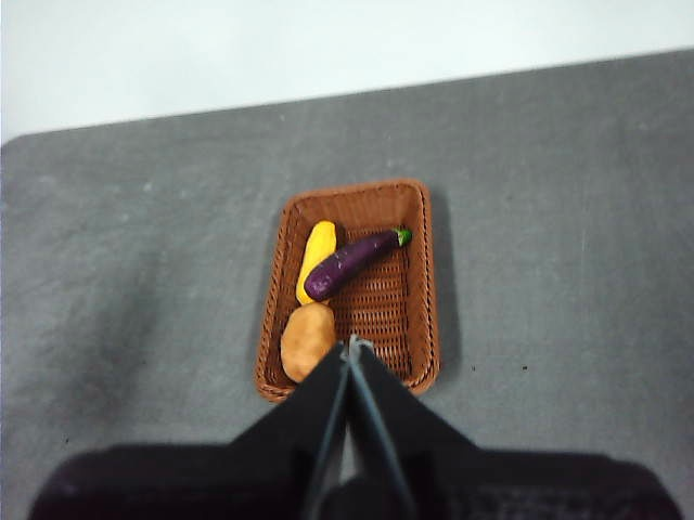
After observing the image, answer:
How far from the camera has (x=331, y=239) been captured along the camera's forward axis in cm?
59.4

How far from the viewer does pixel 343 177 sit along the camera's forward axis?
2.415 feet

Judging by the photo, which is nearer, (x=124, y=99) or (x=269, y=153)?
(x=269, y=153)

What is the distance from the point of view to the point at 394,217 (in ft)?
2.129

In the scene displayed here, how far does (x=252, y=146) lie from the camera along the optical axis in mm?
823

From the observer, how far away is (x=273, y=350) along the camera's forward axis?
525 millimetres

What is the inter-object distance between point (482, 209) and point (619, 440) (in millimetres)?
312

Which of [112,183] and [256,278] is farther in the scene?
[112,183]

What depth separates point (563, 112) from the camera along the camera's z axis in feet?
2.367

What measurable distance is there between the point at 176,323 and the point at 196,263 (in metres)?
0.094

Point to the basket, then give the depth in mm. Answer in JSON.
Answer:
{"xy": [423, 281], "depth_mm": 529}

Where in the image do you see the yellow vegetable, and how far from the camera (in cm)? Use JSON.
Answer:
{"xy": [316, 258], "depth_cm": 56.9}

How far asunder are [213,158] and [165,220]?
13.8 cm

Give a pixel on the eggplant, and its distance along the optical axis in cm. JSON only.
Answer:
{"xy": [354, 263], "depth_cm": 55.3}

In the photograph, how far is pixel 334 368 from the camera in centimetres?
10.9

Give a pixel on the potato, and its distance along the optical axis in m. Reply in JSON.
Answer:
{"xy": [308, 341], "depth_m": 0.504}

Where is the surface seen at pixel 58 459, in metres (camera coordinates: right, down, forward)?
(-0.345, 0.234, 0.568)

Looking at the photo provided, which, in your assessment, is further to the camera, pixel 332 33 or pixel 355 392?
pixel 332 33

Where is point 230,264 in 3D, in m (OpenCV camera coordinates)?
(-0.175, 0.009, 0.682)

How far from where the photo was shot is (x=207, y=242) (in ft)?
2.347

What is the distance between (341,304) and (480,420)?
0.206 m
